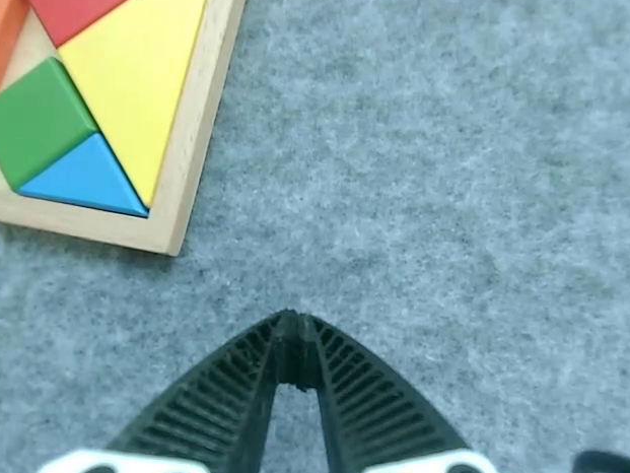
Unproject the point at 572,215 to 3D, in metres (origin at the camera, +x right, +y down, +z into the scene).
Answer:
(0.076, -0.006, 0.133)

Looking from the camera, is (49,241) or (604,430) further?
(49,241)

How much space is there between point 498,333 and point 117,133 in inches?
5.26

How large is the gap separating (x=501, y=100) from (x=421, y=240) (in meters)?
0.050

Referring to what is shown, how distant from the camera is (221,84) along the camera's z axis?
0.156m

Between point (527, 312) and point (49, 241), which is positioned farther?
point (49, 241)

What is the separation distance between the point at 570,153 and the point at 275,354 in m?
0.104

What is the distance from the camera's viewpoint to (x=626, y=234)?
0.130 m

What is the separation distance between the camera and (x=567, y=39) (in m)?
0.141

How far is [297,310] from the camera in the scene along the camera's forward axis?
141 millimetres

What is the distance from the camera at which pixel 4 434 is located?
0.150 m

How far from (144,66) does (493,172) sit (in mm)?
118

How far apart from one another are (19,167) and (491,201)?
0.500 ft

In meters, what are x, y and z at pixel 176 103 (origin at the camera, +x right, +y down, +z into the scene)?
(-0.045, -0.043, 0.150)

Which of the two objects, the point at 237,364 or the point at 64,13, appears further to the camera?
the point at 64,13

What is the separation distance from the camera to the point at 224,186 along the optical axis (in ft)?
0.501

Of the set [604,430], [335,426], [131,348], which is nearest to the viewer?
[335,426]

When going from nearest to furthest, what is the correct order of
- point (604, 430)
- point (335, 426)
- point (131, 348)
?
point (335, 426)
point (604, 430)
point (131, 348)

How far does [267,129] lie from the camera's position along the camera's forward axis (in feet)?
0.503

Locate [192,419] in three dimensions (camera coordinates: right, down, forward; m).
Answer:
(-0.023, 0.035, 0.088)

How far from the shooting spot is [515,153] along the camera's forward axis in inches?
5.44

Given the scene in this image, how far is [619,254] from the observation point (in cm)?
12.9
